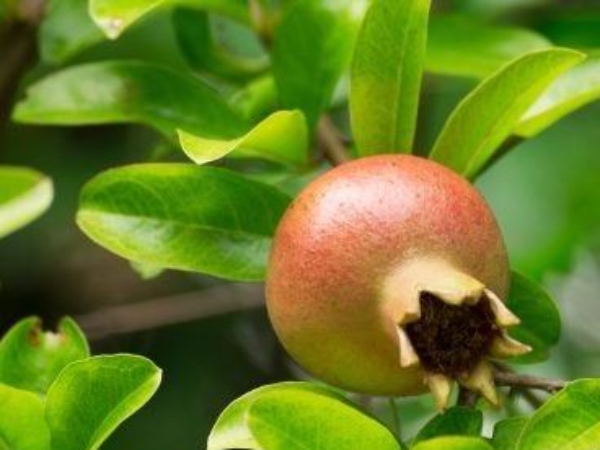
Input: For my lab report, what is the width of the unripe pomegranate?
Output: Probably around 5.4 centimeters.
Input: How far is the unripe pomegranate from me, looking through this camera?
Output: 46.7 centimeters.
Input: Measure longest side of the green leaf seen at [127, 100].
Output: close to 5.9 centimeters
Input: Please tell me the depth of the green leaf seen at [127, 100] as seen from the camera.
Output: It's 57.7 centimeters away.
